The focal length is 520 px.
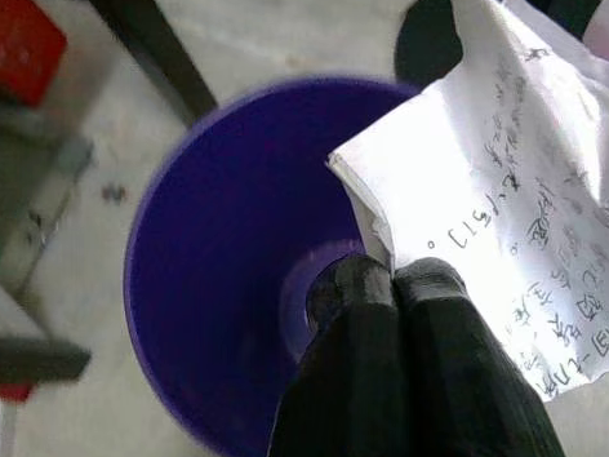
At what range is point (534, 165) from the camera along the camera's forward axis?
0.10 metres

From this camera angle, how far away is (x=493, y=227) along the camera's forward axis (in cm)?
11.8

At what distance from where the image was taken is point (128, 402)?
605 millimetres

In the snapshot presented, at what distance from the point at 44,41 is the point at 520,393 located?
0.80 m

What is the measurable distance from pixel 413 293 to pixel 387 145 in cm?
4.9

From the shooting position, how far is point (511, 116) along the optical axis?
100mm

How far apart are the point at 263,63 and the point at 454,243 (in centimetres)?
61.0

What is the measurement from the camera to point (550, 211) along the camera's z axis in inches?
4.07

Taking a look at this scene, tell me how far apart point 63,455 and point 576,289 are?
2.113ft

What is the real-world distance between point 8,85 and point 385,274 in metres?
0.75

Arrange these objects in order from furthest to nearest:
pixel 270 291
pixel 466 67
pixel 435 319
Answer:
pixel 270 291 > pixel 466 67 > pixel 435 319

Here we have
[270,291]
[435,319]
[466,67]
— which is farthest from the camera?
[270,291]

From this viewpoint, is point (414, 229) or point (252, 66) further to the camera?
point (252, 66)

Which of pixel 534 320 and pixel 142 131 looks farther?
pixel 142 131

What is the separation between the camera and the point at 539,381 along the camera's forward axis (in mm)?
109

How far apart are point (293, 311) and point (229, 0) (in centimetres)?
41.6

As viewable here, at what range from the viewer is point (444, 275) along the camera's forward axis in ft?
0.27

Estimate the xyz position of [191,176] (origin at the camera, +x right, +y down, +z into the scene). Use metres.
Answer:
(-0.078, -0.036, 0.377)

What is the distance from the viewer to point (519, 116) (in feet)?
0.32

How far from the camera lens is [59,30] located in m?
0.73

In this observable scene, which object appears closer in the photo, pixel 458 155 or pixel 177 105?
pixel 458 155

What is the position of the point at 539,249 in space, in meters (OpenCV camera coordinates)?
(0.052, 0.005, 0.111)

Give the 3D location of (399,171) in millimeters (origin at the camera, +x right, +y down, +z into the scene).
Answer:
(22, -13, 119)
